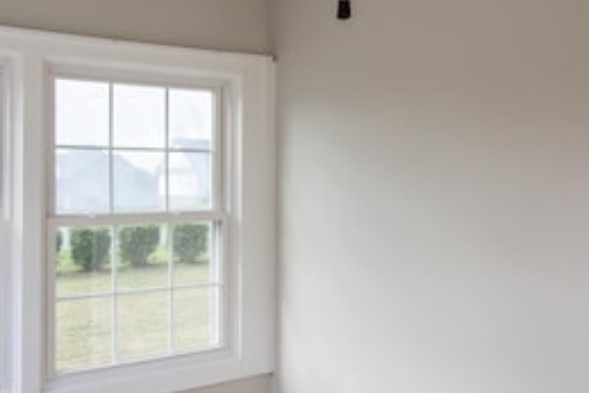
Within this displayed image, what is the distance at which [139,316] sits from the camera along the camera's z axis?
10.0ft

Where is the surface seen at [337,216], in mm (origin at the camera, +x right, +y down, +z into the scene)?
(193, 87, 2912)

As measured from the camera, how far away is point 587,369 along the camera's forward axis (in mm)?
1993

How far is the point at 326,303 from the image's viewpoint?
299 cm

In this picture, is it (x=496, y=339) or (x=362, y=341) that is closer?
(x=496, y=339)

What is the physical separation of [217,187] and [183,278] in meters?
0.46

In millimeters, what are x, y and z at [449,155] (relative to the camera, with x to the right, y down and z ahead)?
(560, -148, 2401)

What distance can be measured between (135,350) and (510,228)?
174 cm

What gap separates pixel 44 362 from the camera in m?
2.77

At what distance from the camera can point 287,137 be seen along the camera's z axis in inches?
126

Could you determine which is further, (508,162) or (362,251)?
(362,251)

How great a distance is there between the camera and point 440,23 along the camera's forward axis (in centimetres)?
243

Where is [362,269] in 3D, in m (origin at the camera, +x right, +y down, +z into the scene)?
(0.29, 0.30, 2.79)

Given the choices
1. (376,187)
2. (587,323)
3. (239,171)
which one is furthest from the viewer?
(239,171)

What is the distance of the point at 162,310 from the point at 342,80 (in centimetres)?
131

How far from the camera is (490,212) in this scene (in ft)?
7.43

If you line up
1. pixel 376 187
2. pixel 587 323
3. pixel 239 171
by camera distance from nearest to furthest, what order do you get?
pixel 587 323 < pixel 376 187 < pixel 239 171

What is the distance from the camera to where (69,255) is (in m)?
2.88

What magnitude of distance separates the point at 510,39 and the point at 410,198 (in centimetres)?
70

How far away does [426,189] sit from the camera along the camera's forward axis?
249 cm

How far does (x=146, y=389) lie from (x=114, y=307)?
1.24 ft

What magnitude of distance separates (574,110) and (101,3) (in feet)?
6.35
